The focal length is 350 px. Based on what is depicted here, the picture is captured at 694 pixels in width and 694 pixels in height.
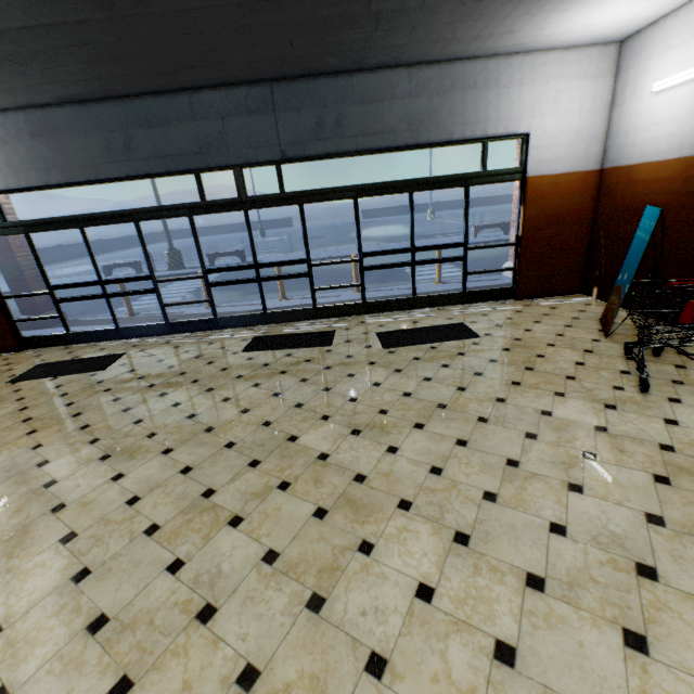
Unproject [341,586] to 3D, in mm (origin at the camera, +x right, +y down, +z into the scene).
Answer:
(-35, 1412, 2049)

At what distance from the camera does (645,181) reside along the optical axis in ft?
17.1

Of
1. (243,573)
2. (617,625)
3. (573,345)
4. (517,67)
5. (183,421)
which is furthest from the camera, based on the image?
(517,67)

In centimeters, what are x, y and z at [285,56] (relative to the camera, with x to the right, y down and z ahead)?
(-83, -391, 468)

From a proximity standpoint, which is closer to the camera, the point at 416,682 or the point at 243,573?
the point at 416,682

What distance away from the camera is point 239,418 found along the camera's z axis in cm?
388

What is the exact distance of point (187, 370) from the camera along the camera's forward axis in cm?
529

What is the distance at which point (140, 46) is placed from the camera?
13.1ft

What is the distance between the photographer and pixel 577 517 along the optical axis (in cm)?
231

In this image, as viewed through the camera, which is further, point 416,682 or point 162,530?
point 162,530

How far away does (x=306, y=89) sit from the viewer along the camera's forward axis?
5.53 metres

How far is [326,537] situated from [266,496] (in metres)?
0.65

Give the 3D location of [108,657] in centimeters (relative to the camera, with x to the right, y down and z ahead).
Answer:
(-125, 163, 182)

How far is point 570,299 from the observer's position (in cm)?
662

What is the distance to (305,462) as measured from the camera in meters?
3.09

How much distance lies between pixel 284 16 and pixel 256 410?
14.1ft

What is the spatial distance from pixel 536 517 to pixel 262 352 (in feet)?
14.3

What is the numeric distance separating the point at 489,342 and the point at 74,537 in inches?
200

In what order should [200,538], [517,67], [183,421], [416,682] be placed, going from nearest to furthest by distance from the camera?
[416,682]
[200,538]
[183,421]
[517,67]

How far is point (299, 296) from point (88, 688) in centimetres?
800

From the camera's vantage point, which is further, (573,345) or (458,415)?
(573,345)

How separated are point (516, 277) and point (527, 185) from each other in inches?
63.8

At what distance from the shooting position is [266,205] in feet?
20.4
